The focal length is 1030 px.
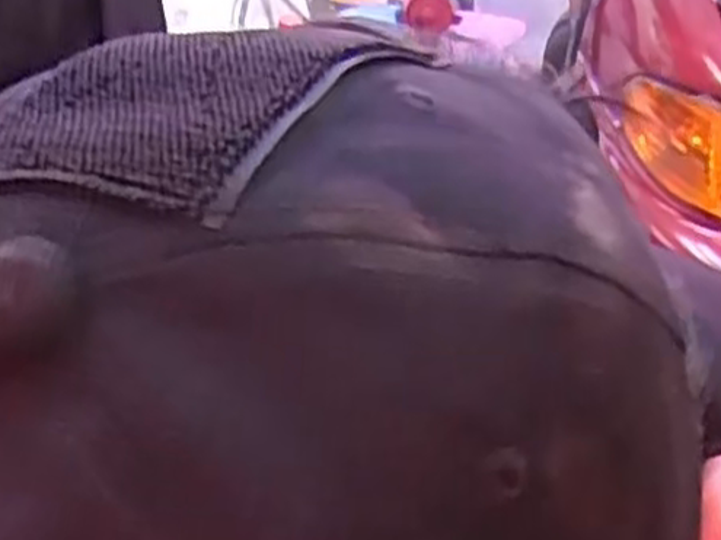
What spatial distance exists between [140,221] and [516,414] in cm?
5.7

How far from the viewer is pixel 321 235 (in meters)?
0.144

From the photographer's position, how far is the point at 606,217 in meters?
0.179

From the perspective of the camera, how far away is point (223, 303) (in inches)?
5.52

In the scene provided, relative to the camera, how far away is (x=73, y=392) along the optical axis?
0.137 m

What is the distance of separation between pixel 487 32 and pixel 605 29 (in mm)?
177

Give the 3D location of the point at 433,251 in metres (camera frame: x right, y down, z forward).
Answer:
(0.011, -0.003, 0.149)

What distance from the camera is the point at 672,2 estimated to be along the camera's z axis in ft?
4.394

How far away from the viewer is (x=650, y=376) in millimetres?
166

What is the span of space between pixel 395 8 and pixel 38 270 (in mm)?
1489

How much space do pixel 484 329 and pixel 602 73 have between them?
1.393m

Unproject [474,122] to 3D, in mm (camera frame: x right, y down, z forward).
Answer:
(20, -26, 181)

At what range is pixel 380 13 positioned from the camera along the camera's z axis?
162.5cm

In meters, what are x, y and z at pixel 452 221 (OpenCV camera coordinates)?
(0.014, -0.007, 0.153)

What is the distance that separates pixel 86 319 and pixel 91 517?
0.081 ft

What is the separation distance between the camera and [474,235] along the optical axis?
0.503 feet

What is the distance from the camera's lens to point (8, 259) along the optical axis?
0.142 meters

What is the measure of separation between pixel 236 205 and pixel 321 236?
0.012 metres
